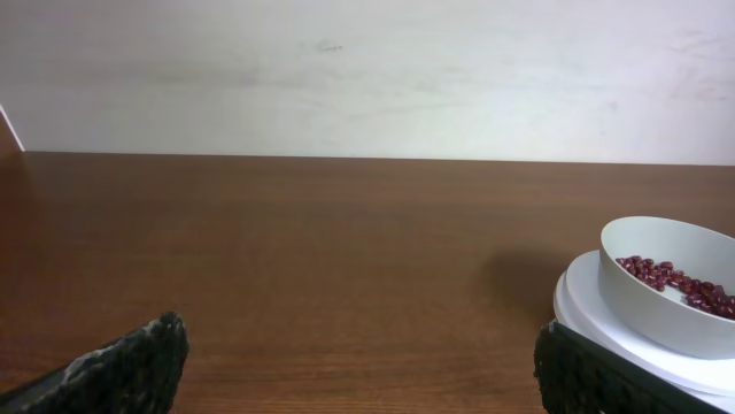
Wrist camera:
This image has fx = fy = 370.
Let me check the distance from the surface at (681, 365) to the surface at (113, 260). Answer in mm. Just the number.
491

What's the camera depth reading for the surface at (681, 365) in mm? Just the number.
244

Please tell me the depth of the surface at (708, 317) as seen from the camera. Answer in mm. Just the number.
219

